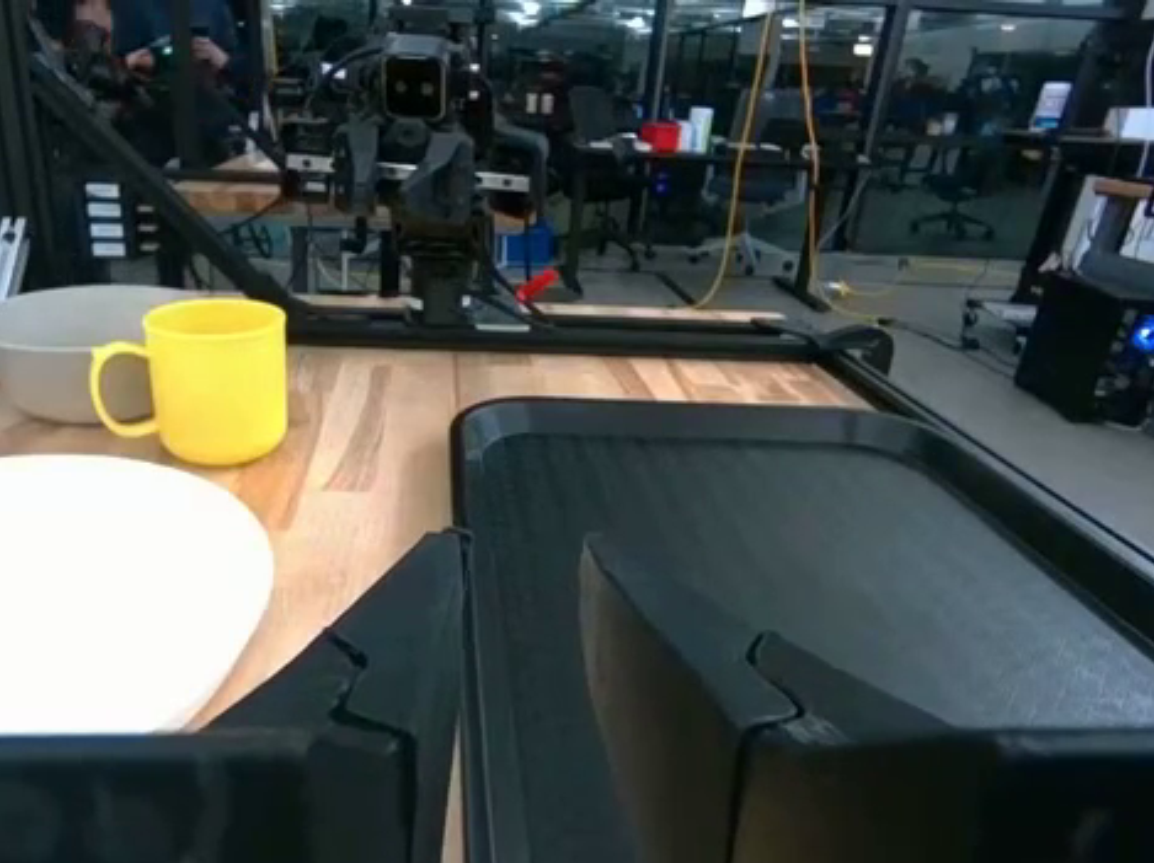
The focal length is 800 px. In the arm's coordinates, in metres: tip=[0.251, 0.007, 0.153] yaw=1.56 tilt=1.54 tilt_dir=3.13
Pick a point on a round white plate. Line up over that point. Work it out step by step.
Round white plate: at (8, 593)
Going straight down, the gripper lands: below the image
Gap right in the image ~ -0.222 m
Gap up in the image ~ 0.224 m
Image right, in the arm's axes = (cos(yaw), sin(yaw)) = (cos(1.56), sin(1.56)) = (0.011, 1.000)
Image up, in the arm's axes = (-sin(yaw), cos(yaw)) = (-1.000, 0.011)
Move = gap right * image right + gap up * image up = -0.222 * (0.011, 1.000) + 0.224 * (-1.000, 0.011) = (-0.226, -0.220) m
Target = tip + move = (0.251, 0.007) + (-0.226, -0.220) = (0.025, -0.213) m
Distance to move = sqrt((-0.226)**2 + (-0.220)**2) = 0.315 m
Lined up to begin with (within 0.02 m)? 0.315 >= 0.02, so no
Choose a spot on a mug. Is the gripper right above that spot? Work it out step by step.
Mug: at (215, 340)
Going straight down, the gripper lands: below the image
Gap right in the image ~ -0.152 m
Gap up in the image ~ 0.352 m
Image right, in the arm's axes = (cos(yaw), sin(yaw)) = (cos(1.56), sin(1.56)) = (0.011, 1.000)
Image up, in the arm's axes = (-sin(yaw), cos(yaw)) = (-1.000, 0.011)
Move = gap right * image right + gap up * image up = -0.152 * (0.011, 1.000) + 0.352 * (-1.000, 0.011) = (-0.354, -0.148) m
Target = tip + move = (0.251, 0.007) + (-0.354, -0.148) = (-0.103, -0.141) m
Distance to move = sqrt((-0.354)**2 + (-0.148)**2) = 0.384 m
Lined up (within 0.02 m)? 0.384 >= 0.02, so no
